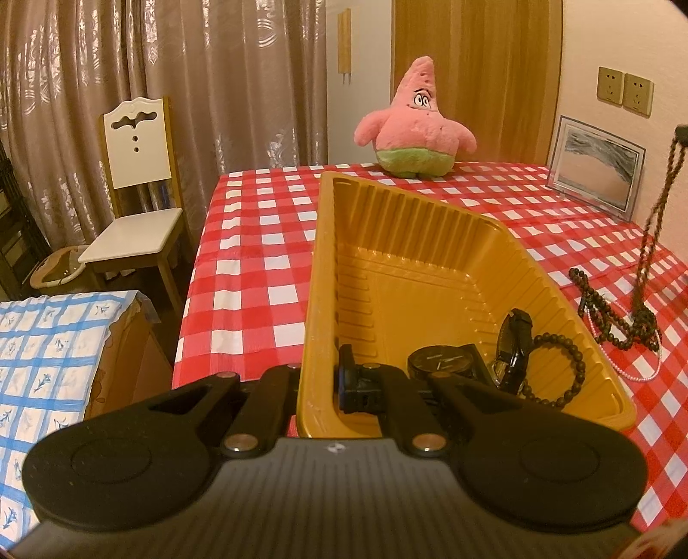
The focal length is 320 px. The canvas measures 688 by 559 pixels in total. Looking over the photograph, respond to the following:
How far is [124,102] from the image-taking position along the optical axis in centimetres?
102.9

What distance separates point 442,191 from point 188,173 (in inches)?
49.22

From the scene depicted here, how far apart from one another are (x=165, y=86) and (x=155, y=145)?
0.920 feet

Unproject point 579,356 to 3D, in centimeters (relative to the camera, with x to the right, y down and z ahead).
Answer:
(17.2, 5.9, 17.3)

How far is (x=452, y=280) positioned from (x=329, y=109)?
116.9 cm

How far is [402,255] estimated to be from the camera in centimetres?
33.6

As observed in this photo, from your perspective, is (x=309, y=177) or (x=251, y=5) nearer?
(x=309, y=177)

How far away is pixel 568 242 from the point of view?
0.404 meters

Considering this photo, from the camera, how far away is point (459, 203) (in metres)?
0.500

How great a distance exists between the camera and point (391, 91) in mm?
597

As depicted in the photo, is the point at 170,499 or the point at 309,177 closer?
the point at 170,499

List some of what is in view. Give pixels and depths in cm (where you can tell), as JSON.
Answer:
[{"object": "white chair", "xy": [140, 165], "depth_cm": 118.5}, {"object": "black watch", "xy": [441, 361], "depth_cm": 18.7}, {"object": "long brown bead necklace", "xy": [649, 241]}, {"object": "yellow plastic tray", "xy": [413, 258], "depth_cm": 33.9}, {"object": "dark bead bracelet", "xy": [559, 370]}, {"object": "pink bead strand", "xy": [632, 357]}]

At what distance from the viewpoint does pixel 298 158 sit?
143.3 centimetres

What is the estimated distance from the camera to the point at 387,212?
31.8 centimetres

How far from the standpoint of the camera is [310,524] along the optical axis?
3.9cm

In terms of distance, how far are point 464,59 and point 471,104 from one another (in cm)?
11.3

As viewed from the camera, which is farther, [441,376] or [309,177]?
[309,177]

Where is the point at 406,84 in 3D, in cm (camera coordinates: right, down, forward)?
(13.6, -36.6, 53.7)
